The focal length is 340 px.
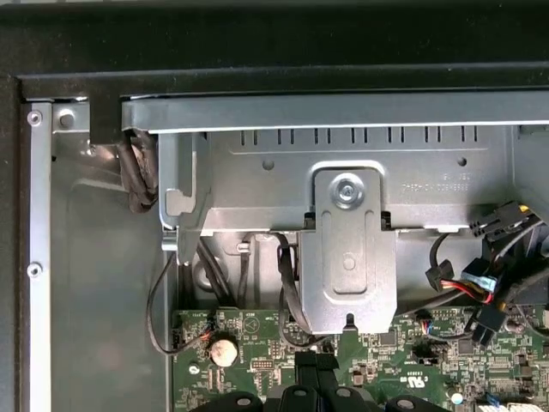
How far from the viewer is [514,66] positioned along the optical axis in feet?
0.348

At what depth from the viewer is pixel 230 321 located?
0.255 metres

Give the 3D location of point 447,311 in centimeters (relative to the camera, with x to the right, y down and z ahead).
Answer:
(12.9, 7.5, 25.2)

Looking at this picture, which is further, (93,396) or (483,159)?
(483,159)

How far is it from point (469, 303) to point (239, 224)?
0.649 feet

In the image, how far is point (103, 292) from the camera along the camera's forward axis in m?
0.165

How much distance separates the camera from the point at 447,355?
250 mm

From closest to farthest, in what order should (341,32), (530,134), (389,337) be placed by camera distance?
(341,32)
(530,134)
(389,337)

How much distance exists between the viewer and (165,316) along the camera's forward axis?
0.248 m

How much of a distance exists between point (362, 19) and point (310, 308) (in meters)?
0.129

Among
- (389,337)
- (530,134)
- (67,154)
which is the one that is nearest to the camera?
(67,154)

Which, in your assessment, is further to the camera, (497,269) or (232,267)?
(232,267)

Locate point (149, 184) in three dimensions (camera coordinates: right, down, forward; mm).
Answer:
(-59, -13, 160)

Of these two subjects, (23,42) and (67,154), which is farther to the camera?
(67,154)

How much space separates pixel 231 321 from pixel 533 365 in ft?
0.748

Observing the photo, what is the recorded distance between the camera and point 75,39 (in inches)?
4.30

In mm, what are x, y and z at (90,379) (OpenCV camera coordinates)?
(-83, 76, 151)

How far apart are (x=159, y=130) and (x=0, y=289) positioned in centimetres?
7.1

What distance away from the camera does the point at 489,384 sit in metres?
0.250

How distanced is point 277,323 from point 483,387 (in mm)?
161

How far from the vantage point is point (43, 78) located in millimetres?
110

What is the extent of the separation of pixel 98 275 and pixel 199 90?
0.105 m

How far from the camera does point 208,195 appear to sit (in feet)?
0.534
